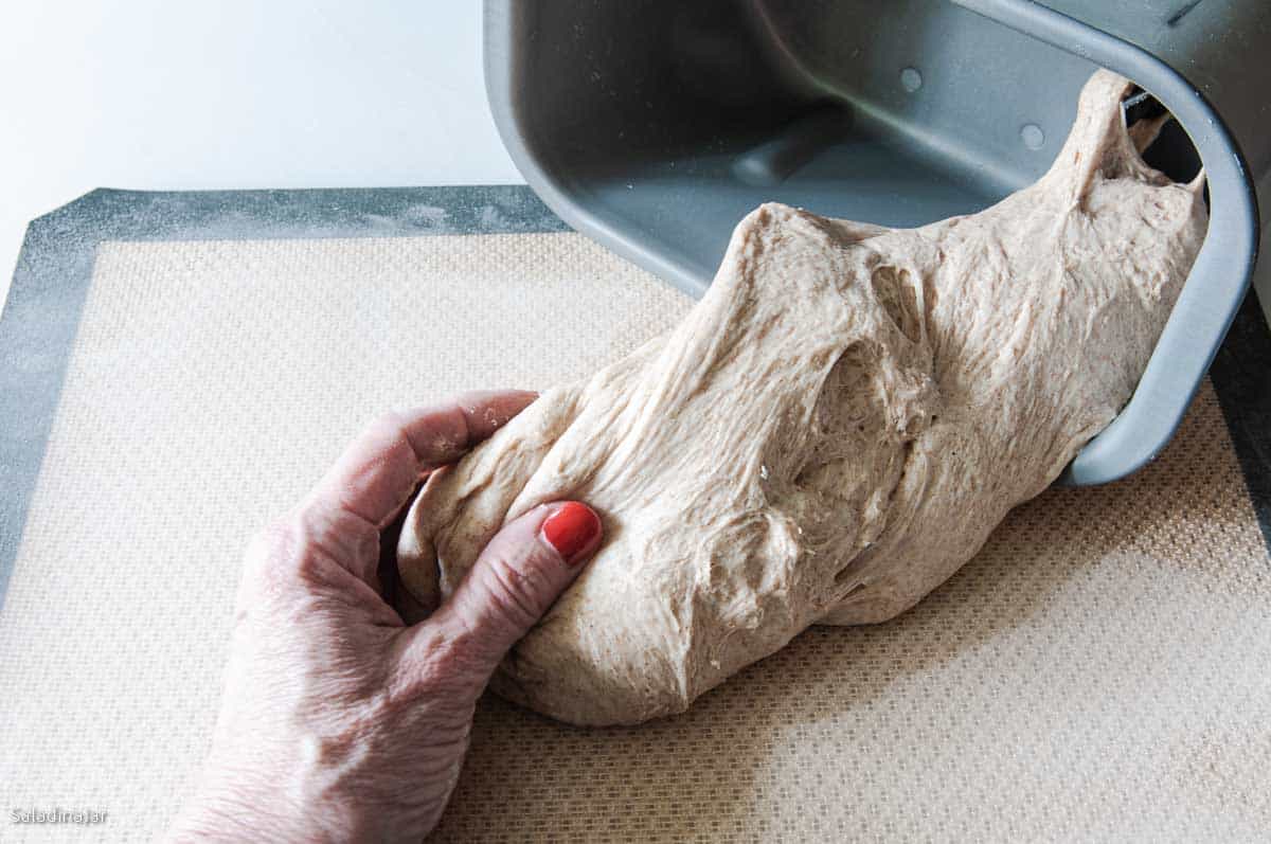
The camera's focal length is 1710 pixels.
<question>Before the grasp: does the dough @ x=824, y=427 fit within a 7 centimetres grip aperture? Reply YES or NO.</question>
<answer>NO</answer>
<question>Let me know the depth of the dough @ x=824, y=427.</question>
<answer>about 414 millimetres</answer>
